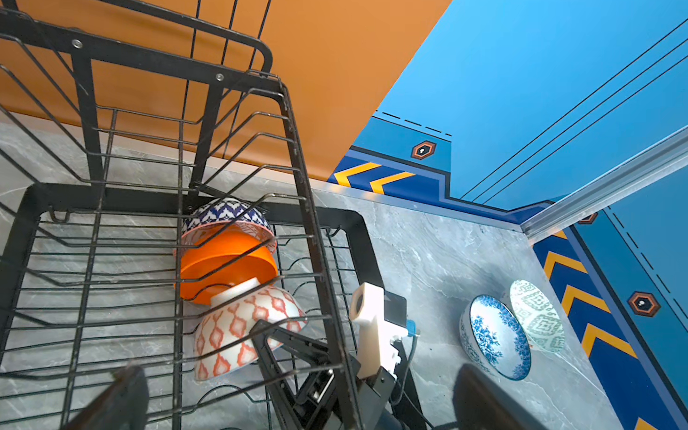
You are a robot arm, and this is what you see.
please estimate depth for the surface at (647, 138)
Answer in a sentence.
The surface at (647, 138) sits 26.8 inches from the camera.
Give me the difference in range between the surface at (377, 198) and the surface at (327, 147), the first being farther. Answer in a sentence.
From the camera, the surface at (377, 198) is more distant than the surface at (327, 147) by 4.1 inches.
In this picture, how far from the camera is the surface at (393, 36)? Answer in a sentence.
The z-distance from the camera to the surface at (393, 36) is 16.1 inches.
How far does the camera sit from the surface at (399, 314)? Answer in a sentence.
The depth at the surface at (399, 314) is 12.0 inches.
